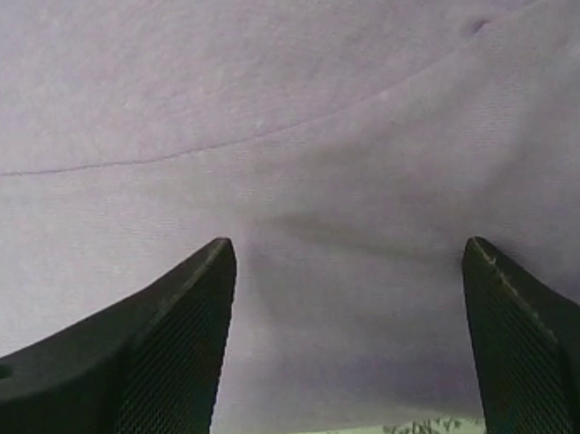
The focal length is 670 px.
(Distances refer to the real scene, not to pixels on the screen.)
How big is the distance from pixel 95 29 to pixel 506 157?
10.4 centimetres

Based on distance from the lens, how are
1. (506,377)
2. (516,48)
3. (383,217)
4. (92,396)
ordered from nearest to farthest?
1. (92,396)
2. (506,377)
3. (516,48)
4. (383,217)

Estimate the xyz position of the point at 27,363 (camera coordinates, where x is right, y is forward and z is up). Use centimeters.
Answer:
(-3.1, 8.4, -1.8)

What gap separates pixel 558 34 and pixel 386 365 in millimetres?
90

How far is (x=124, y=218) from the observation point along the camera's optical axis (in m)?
0.182

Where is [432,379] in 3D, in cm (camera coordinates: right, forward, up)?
(3.5, 16.5, -4.0)

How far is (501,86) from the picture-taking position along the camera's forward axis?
0.134 meters

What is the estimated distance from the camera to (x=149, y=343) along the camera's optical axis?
0.094 metres

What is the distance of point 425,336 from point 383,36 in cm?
7.2

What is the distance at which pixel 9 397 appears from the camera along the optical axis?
0.065 meters

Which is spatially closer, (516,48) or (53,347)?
(53,347)

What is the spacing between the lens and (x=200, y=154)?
0.166m

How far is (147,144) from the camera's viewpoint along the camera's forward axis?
17.1 centimetres

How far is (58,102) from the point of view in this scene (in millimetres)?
177

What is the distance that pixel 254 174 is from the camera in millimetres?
162

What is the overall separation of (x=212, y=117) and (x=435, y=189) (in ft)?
0.185

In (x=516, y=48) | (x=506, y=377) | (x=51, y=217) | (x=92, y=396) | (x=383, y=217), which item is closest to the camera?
(x=92, y=396)

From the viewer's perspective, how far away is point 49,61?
0.570ft

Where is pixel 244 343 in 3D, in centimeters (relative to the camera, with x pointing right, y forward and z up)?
(-1.2, 18.1, -3.3)

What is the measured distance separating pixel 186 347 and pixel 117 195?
0.257 feet

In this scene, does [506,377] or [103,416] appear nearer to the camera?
[103,416]

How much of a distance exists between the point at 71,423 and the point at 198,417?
5.4 cm

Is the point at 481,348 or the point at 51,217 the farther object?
the point at 51,217
